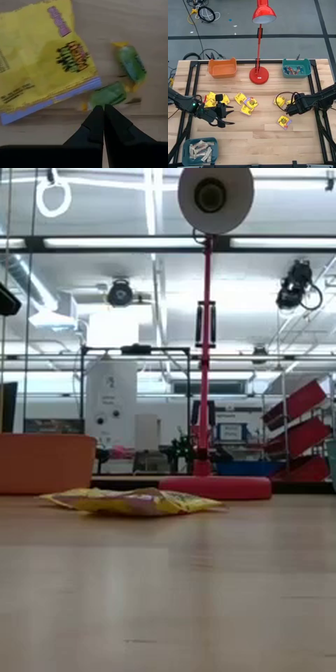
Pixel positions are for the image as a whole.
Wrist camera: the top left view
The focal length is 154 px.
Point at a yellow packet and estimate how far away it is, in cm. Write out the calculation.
Position in the image: (28, 59)
Edge pixels: (8, 11), (46, 106)
Span in pixels = sqrt((46 - 8)^2 + (106 - 11)^2) = 102 px
Physical span ≈ 7.0 cm
Distance = focal length * physical span / span in pixels = 154 * 7.0 / 102 = 10.6 cm
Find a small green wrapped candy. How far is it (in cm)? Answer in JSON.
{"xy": [109, 94], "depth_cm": 12.5}
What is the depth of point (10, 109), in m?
0.11
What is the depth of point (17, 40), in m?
0.10
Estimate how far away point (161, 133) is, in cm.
14.9
